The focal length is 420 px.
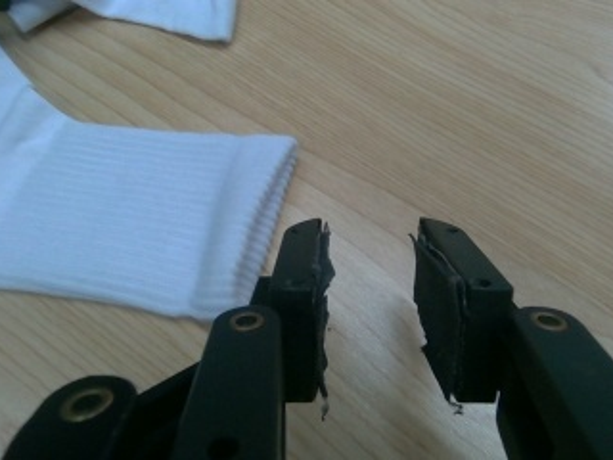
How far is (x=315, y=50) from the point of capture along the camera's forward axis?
187mm

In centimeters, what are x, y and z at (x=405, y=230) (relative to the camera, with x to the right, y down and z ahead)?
(3.4, 0.0, 14.3)

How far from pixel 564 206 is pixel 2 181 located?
0.693 feet

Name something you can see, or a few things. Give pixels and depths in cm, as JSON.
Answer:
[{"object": "ribbed cuff", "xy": [167, 221], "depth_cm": 15.3}]

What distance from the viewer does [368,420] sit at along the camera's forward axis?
119 millimetres

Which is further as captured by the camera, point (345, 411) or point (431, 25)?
point (431, 25)

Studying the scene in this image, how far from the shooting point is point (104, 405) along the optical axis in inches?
2.25

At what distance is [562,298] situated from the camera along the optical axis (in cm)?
12.5

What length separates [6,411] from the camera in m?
0.136

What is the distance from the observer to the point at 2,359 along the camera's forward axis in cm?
14.4

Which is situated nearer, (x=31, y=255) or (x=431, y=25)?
(x=31, y=255)

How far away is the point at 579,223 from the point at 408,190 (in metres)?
0.059

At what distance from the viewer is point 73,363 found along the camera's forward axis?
0.139 m

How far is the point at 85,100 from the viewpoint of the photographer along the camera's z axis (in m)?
0.192

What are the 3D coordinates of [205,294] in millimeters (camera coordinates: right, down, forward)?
(-32, 21, 137)

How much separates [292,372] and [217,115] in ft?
0.425
